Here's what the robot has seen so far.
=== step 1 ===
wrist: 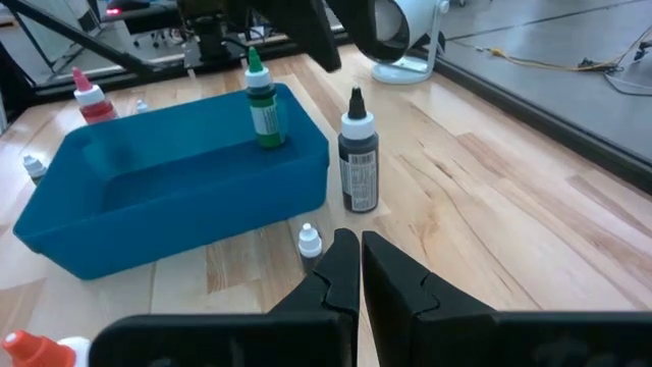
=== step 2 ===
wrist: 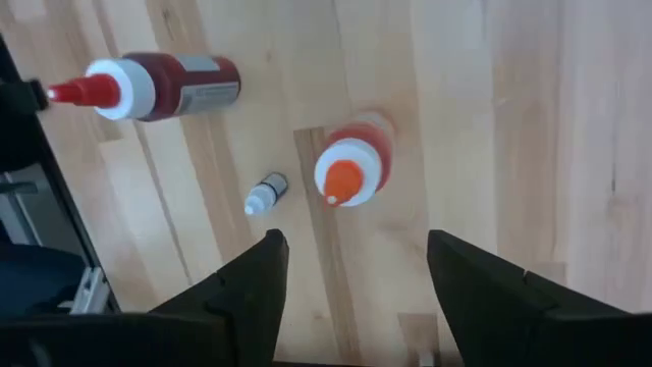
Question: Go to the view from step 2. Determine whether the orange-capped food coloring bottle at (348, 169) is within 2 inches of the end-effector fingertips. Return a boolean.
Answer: true

